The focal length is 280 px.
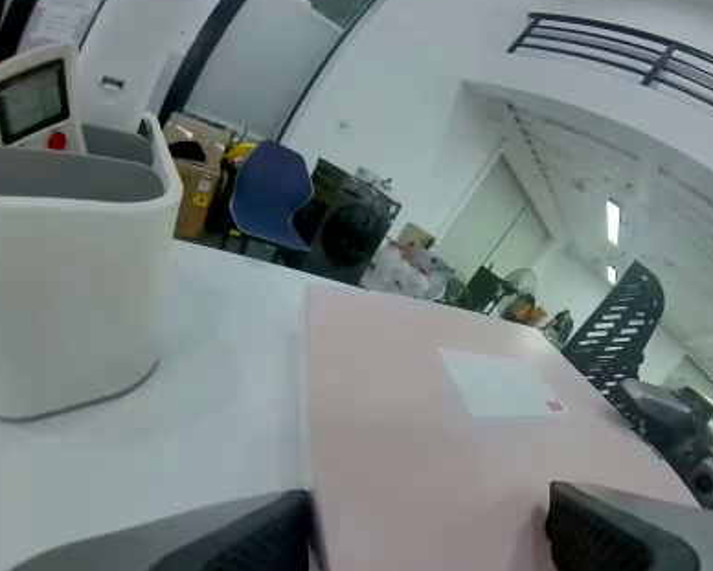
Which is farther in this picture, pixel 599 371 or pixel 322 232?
pixel 322 232

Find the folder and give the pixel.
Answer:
(445,437)

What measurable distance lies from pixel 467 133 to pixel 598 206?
2227 mm

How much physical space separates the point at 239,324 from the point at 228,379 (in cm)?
5.8

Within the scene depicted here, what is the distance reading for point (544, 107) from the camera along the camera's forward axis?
2066mm

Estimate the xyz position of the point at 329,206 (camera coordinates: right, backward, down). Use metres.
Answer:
(-0.192, -2.016, -0.549)

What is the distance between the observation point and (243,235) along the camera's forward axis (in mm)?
1356

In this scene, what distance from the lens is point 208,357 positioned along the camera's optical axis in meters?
0.159

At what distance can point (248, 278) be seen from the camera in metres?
0.272

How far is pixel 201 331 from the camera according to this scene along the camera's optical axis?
0.579ft

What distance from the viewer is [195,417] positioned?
11.9 cm

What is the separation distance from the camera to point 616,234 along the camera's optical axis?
8.818ft

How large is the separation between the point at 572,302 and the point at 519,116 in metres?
3.590

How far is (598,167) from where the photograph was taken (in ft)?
8.051

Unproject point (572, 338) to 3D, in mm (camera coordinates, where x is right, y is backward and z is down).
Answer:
(416, -428, 87)

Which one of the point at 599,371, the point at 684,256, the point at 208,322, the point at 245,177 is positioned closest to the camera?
the point at 208,322

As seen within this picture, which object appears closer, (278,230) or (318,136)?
(278,230)

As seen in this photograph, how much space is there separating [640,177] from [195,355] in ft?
10.612
